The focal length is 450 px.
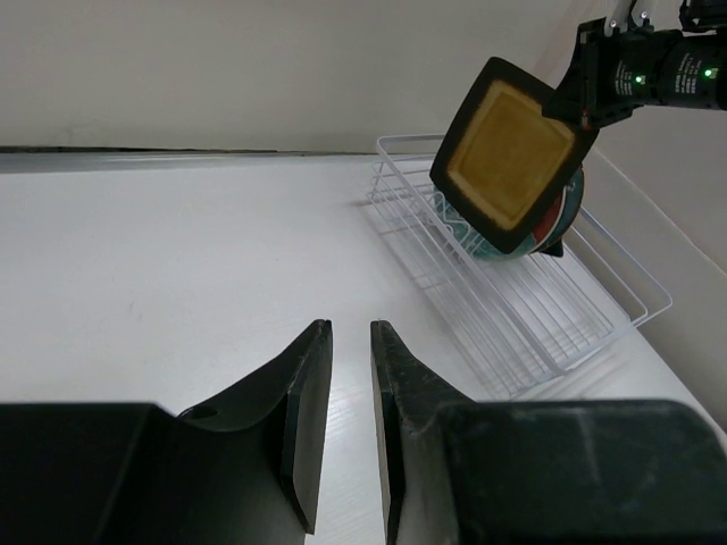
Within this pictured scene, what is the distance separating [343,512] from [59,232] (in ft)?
1.413

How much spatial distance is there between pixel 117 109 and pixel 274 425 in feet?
2.082

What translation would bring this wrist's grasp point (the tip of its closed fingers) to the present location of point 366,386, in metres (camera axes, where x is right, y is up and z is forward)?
(0.005, -0.107, 0.362)

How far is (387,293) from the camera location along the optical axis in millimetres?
615

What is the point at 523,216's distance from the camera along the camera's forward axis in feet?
1.888

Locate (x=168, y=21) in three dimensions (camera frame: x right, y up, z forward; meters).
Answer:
(-0.232, 0.303, 0.516)

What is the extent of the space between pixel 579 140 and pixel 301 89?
403 millimetres

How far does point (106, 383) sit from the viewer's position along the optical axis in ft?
1.362

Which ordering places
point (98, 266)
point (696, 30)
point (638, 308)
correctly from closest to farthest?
point (696, 30)
point (98, 266)
point (638, 308)

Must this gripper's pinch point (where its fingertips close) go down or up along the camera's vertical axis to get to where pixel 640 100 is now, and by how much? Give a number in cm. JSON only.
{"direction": "up", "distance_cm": 18.3}

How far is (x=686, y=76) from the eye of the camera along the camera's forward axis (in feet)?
1.200

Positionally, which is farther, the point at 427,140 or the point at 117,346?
the point at 427,140

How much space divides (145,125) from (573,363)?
0.690 m

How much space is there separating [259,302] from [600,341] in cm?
52.2

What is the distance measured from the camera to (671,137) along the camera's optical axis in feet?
2.382

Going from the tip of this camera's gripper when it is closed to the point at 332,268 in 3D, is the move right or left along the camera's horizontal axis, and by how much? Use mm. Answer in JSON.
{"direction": "left", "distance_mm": 41}

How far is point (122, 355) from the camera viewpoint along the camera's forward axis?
0.436 metres

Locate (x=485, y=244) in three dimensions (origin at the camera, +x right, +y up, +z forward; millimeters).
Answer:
(182, 53, 682)

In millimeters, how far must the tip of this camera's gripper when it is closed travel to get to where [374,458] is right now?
357

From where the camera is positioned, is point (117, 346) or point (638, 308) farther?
point (638, 308)

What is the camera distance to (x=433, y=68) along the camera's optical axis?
0.764 m

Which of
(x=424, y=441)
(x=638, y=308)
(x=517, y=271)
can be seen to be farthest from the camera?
(x=638, y=308)

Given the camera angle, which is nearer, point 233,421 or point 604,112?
point 233,421

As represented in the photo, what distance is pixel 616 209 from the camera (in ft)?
2.683

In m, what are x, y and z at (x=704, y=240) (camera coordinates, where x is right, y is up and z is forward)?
(0.546, 0.063, 0.710)

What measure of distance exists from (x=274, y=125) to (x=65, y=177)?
0.981 feet

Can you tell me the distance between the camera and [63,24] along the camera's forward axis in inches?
18.60
